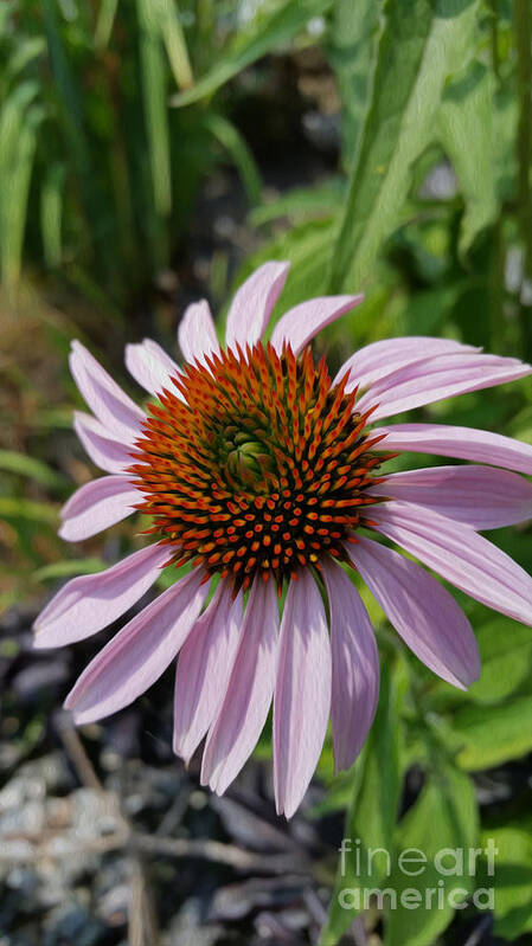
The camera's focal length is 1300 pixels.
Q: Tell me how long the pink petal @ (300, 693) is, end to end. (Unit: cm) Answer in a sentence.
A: It comes to about 3.2 cm.
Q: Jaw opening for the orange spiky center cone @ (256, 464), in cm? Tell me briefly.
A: 3.4 cm, roughly.
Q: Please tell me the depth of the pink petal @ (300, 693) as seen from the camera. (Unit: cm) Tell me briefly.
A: 17.1 cm or so.
